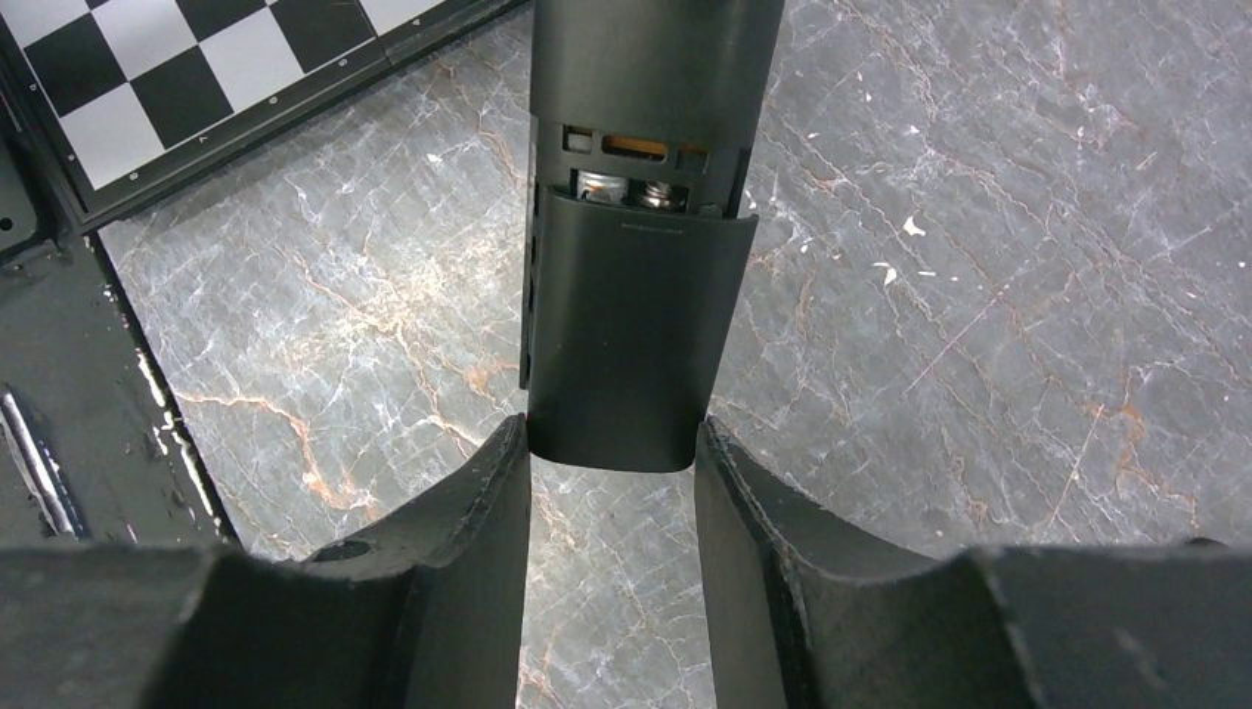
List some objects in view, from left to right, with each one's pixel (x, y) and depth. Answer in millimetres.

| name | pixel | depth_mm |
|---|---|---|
| black and white checkerboard | [132, 93] | 281 |
| black plastic case | [628, 309] | 117 |

